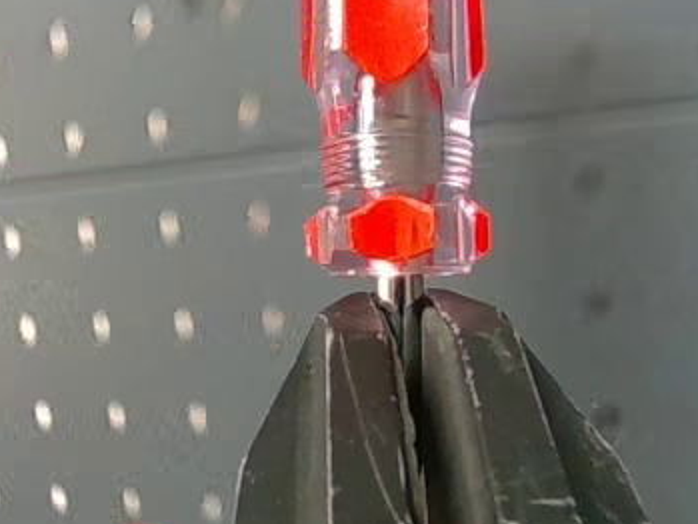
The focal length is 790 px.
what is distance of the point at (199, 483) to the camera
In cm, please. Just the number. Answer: 21.0
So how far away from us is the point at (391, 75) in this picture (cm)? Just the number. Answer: 9.4
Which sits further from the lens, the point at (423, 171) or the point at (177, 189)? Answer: point at (177, 189)
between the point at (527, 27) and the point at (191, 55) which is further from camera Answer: point at (191, 55)
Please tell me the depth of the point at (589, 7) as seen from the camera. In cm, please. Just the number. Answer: 15.8
